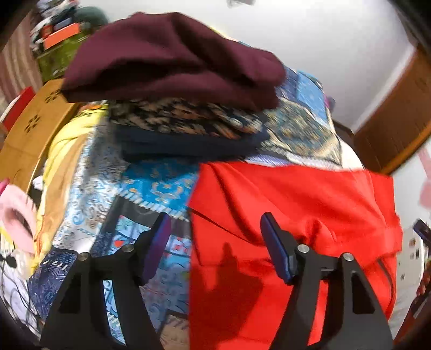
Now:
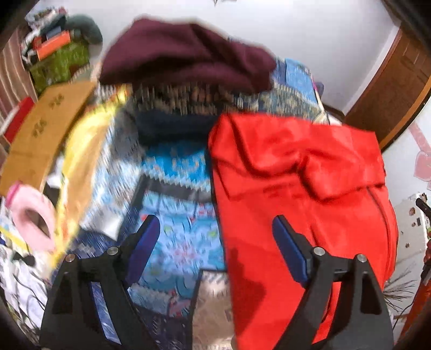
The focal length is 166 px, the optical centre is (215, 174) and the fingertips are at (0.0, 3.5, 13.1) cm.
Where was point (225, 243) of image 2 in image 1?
[195, 292]
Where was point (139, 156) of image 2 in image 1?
[118, 174]
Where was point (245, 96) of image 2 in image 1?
[242, 115]
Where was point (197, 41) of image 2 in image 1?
[181, 40]
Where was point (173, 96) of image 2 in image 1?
[151, 111]
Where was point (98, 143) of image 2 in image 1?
[75, 155]
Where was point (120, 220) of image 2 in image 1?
[93, 242]
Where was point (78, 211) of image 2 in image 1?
[51, 225]
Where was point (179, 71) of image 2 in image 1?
[155, 82]
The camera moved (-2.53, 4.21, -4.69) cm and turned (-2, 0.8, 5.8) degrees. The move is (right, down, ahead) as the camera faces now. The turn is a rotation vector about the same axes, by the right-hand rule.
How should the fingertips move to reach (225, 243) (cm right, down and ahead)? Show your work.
In image 1: (195, 292)
Lens distortion: too large to triangulate
Depth by eye ≈ 21.6 cm
Right of the camera ≈ 1.3 cm
Down from the camera ≈ 9.6 cm
From the fingertips = (right, down, depth) - fingertips = (1.3, 9.6, 21.6) - (0.0, 3.5, 13.1) = (1.3, 6.1, 8.5) cm
Between the fingers? no
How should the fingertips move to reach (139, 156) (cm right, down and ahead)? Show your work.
In image 1: (118, 174)
Lens distortion: too large to triangulate
Depth by eye ≈ 30.2 cm
Right of the camera ≈ -15.0 cm
Down from the camera ≈ -3.6 cm
From the fingertips = (right, down, depth) - fingertips = (-15.0, -3.6, 30.2) - (0.0, 3.5, 13.1) = (-15.0, -7.1, 17.1) cm
Between the fingers? no
